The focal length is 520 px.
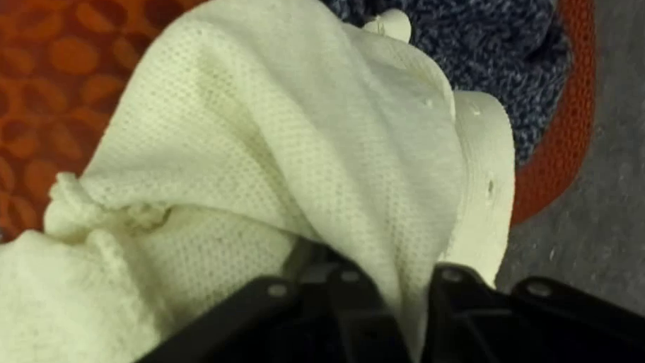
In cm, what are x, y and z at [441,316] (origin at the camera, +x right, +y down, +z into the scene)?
(2.6, 3.0, 11.9)

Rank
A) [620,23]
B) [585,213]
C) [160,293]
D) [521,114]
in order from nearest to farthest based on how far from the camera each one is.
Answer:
[160,293]
[521,114]
[620,23]
[585,213]

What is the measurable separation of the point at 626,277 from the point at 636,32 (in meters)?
0.664

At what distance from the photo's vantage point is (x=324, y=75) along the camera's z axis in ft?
0.479

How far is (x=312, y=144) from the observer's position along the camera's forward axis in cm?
13.6

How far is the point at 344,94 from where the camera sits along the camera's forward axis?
14.6 centimetres

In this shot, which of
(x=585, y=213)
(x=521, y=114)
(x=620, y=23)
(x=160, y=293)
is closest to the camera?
(x=160, y=293)

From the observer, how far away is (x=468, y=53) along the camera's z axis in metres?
0.503

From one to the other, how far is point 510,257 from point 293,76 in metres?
1.368

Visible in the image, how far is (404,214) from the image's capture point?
0.460 feet

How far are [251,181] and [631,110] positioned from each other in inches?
55.82

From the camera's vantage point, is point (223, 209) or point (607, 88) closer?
point (223, 209)

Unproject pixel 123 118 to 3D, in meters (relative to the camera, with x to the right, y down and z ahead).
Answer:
(-0.058, -0.018, 0.146)

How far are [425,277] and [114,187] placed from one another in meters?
0.085

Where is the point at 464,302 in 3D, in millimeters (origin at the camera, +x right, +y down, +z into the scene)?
(31, 27, 119)

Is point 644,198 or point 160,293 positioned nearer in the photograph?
point 160,293

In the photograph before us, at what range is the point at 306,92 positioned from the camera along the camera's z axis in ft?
0.466

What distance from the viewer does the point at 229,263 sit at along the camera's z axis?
0.136m

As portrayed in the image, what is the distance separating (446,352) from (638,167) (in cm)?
148.9

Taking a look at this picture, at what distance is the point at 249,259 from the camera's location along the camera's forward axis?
0.138 meters

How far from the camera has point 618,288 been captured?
1.522 meters

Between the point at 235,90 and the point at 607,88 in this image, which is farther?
the point at 607,88

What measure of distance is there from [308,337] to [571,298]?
60 millimetres
